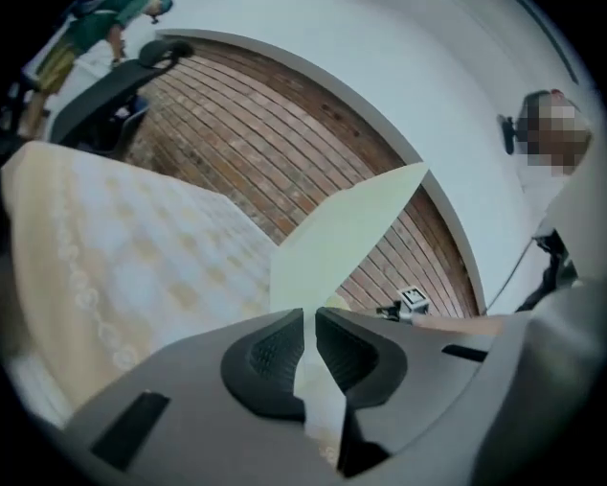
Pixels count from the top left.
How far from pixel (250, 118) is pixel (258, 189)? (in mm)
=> Between pixel (258, 189) and pixel (250, 118), the distance is 352 mm.
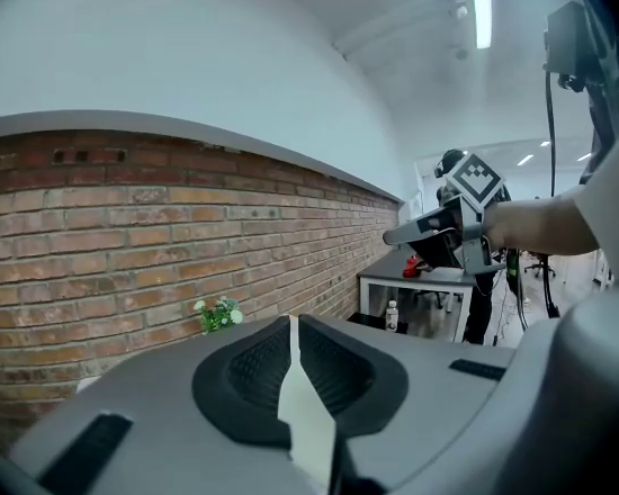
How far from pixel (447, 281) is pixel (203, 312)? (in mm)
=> Between pixel (203, 312) and pixel (447, 281), the distance is 1264 mm.
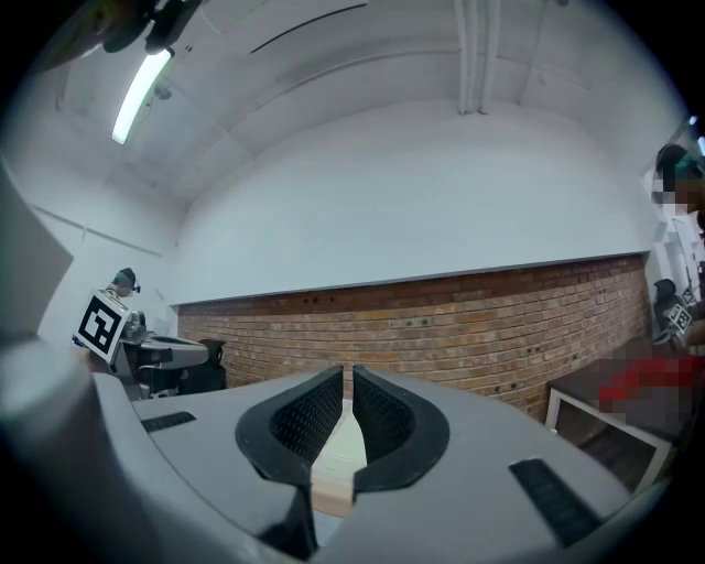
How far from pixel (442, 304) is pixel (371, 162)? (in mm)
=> Between pixel (371, 162) and pixel (442, 304), the distance is 1031 mm.
